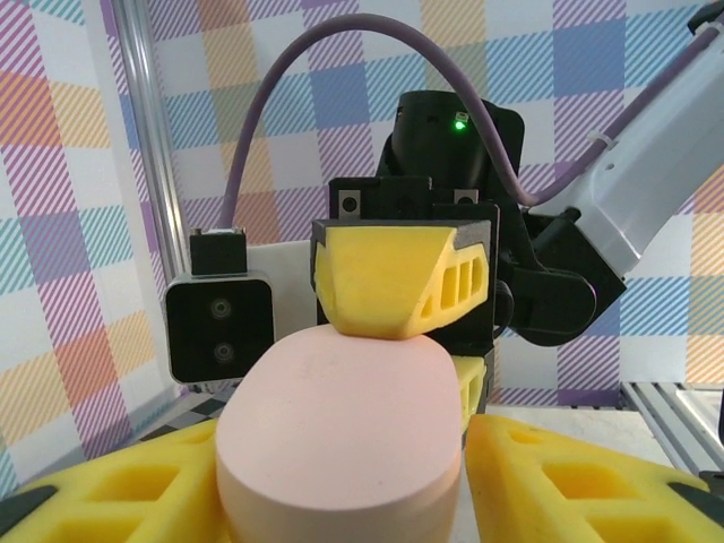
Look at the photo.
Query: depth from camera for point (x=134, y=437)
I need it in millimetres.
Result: 711
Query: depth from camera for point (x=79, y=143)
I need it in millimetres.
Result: 642
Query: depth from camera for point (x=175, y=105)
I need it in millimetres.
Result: 759
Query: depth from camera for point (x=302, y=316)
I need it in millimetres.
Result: 191
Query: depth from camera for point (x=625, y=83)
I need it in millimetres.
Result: 591
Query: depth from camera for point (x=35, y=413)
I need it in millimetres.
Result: 558
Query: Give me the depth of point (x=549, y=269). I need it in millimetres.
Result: 235
